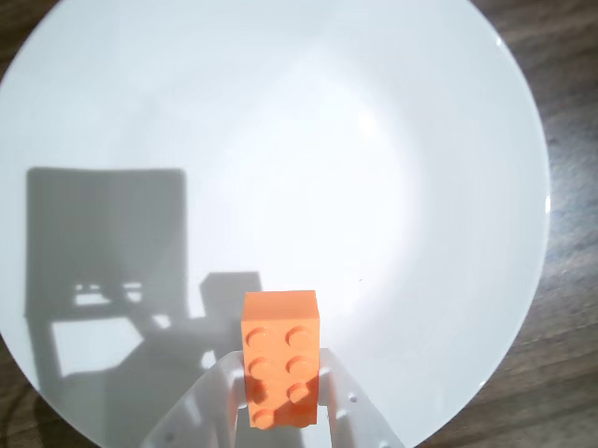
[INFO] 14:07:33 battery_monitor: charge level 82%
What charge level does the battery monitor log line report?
The log line reports a charge level of 82%.
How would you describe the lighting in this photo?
The light is bright and casts clear grey shadows.
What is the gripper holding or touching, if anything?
An orange toy brick
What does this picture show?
A gripper is at an orange toy brick with studs, above a round white dish on a dark wooden surface.
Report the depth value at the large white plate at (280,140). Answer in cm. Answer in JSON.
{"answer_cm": 11.9}
